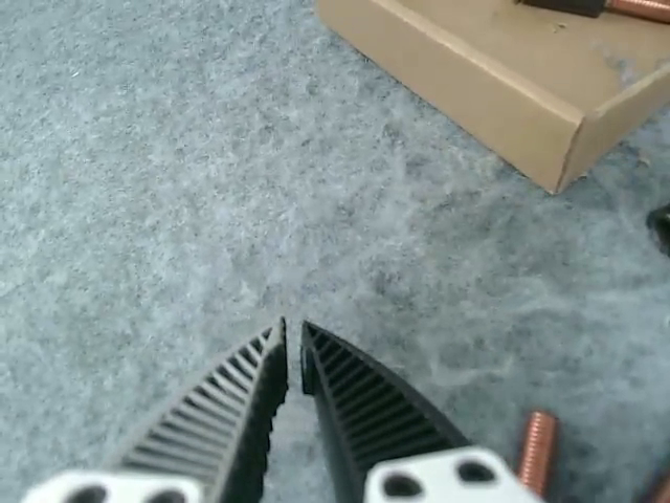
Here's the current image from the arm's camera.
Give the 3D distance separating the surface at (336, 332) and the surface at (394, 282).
approximately 2.6 centimetres

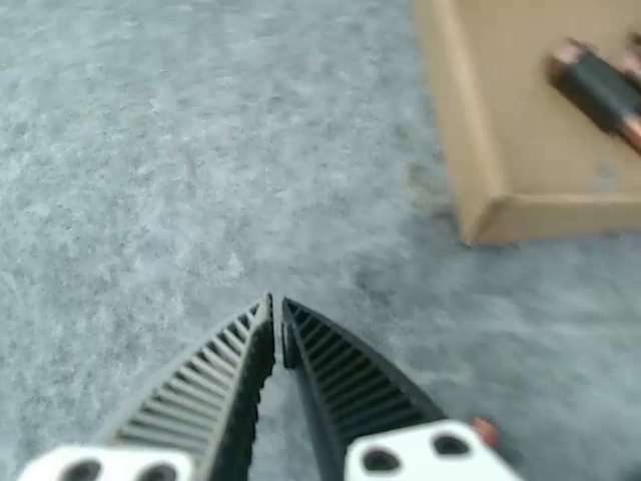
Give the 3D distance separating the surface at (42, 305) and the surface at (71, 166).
approximately 6.7 centimetres

